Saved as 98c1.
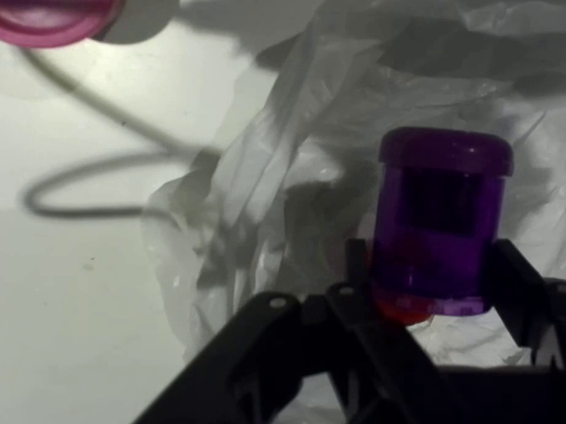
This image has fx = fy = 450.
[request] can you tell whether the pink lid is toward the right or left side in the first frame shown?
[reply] left
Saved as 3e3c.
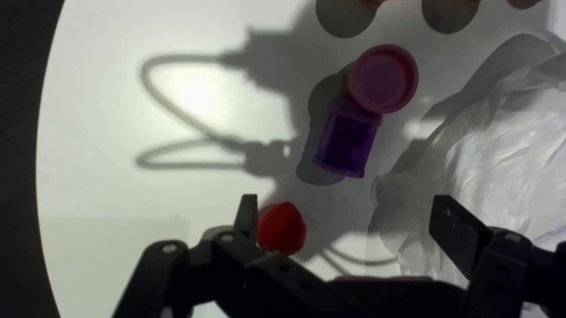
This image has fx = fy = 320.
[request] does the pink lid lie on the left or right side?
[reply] right
